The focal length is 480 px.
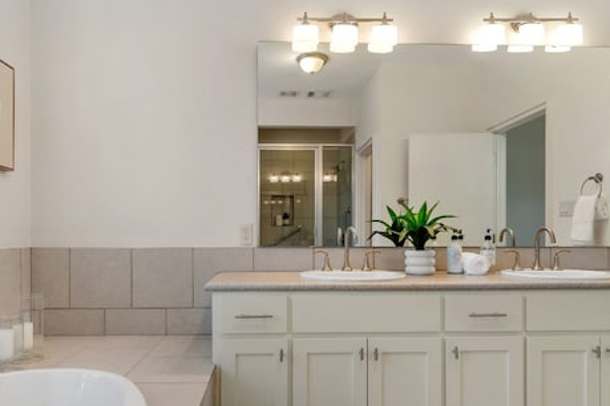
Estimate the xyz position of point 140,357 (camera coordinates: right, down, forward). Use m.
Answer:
(-0.71, 0.66, 1.97)

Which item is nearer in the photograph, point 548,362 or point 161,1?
point 548,362

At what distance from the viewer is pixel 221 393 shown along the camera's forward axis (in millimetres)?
1860

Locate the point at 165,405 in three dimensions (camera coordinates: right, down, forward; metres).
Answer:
(-0.43, 0.63, 1.42)

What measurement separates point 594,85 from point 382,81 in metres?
1.14

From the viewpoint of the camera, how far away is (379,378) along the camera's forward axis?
1.93 meters

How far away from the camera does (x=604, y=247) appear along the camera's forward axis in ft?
8.60

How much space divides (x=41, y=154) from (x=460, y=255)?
2.16m

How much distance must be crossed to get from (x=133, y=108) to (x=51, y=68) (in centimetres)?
46

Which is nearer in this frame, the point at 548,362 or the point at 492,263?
the point at 548,362

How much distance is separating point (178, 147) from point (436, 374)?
5.32 feet

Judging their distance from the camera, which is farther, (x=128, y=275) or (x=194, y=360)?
(x=128, y=275)

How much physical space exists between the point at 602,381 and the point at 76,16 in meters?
2.96

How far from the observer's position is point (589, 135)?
2.65 m

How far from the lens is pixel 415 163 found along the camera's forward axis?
2536 millimetres

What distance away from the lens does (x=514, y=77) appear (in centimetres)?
264

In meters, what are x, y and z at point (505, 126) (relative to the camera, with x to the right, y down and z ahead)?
(1.04, -0.39, 2.59)

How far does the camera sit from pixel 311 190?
248 cm

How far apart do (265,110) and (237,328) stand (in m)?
1.15

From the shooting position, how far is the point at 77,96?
7.91ft

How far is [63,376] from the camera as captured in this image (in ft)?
4.81
